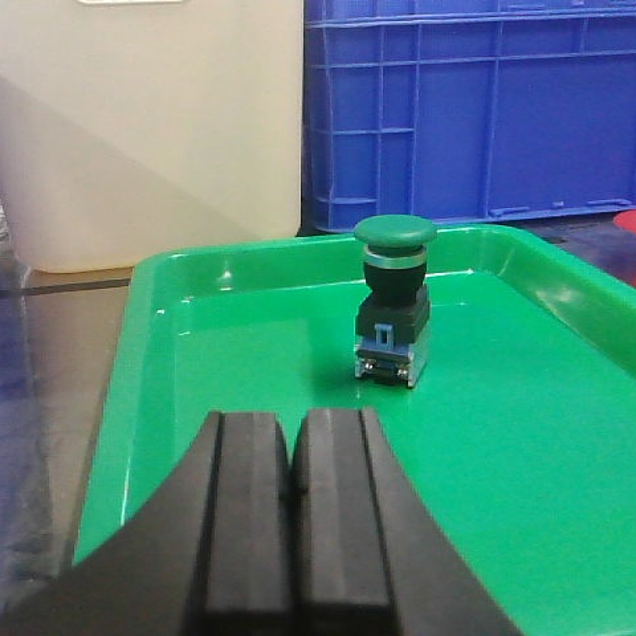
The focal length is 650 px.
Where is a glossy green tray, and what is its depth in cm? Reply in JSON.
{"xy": [559, 436], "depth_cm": 26.7}
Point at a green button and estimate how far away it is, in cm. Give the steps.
Location: (388, 231)
Edge pixels: (354, 231), (435, 231)
Span in the image = 435 - 354 = 81 px
Actual span ≈ 3.5 cm
Distance from the camera = focal length × actual span / span in the image = 650 × 3.5 / 81 = 28.1 cm
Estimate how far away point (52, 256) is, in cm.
47.3
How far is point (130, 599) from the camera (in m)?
0.06
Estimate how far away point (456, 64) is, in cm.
50.0
